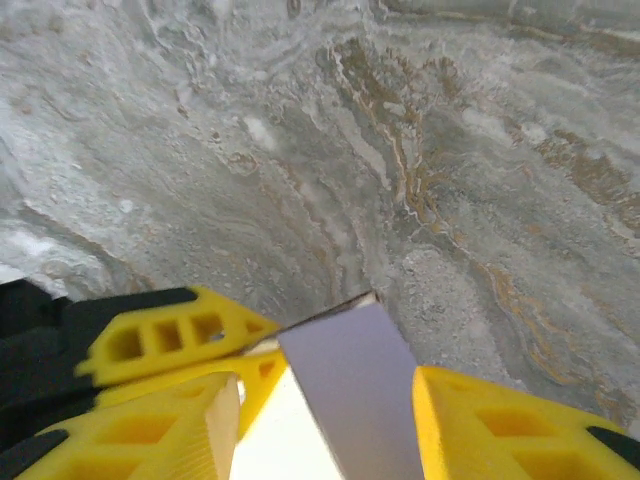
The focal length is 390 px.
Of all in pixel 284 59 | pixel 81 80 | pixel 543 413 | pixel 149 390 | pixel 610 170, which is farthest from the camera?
pixel 81 80

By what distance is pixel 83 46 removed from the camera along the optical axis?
311 millimetres

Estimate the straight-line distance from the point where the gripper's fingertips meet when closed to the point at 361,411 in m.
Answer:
0.020

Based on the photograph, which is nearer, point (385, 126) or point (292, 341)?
point (292, 341)

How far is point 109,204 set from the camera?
0.960ft

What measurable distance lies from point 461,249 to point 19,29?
0.391 meters

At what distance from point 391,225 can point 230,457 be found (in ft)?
0.650

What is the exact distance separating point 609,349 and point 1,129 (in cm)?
46.9

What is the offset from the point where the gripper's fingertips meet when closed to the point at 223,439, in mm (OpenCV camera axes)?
(-22, 7, -11)

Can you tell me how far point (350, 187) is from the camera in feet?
0.888

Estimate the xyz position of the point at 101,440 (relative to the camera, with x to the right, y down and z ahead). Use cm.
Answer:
(-3.6, 3.3, 6.4)

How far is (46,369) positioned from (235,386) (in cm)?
5.5

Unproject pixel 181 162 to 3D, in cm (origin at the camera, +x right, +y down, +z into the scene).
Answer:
(-10.4, -5.8, 28.9)

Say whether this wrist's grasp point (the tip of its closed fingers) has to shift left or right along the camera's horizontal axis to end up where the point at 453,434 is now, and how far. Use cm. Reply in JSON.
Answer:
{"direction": "right", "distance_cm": 2.2}

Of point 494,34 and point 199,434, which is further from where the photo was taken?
point 494,34

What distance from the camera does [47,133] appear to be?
12.05 inches

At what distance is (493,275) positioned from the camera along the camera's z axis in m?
0.253

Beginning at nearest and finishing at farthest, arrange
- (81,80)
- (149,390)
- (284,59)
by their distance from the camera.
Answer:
1. (149,390)
2. (284,59)
3. (81,80)

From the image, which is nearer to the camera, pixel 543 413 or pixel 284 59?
pixel 543 413

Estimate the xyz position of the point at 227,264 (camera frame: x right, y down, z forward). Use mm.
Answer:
(-66, 17, 276)

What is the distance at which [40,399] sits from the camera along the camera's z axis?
10.1cm

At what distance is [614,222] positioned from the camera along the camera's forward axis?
0.247 meters

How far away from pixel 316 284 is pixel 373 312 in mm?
143

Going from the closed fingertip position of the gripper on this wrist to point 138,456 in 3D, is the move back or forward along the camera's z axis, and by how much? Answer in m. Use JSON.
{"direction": "back", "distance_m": 0.035}

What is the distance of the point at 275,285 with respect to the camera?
270 millimetres

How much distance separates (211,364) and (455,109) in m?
0.232

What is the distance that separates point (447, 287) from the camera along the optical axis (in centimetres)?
25.5
